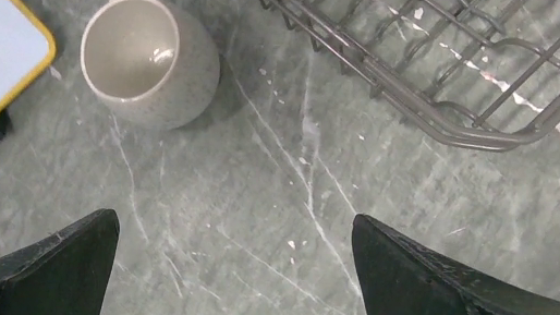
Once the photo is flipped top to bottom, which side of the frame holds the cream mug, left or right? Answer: Left.
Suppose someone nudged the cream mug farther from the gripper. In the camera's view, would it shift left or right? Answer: Left.
